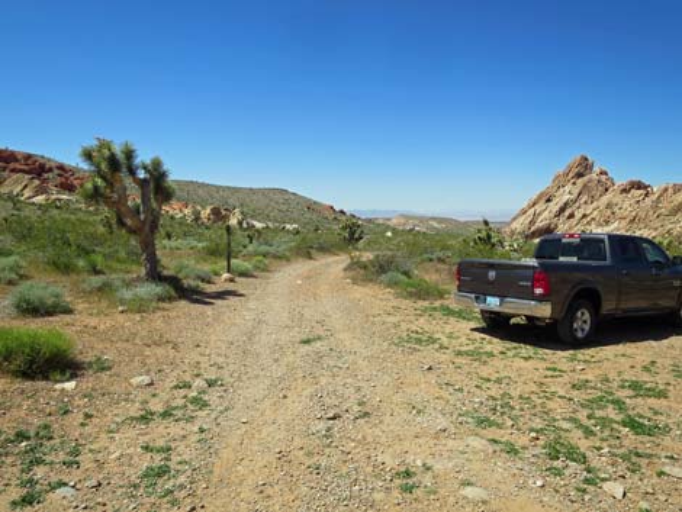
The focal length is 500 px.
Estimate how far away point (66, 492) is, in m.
3.832
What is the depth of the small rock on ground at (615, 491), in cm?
386.3
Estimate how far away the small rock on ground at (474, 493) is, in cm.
381.1
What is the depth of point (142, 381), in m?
6.453
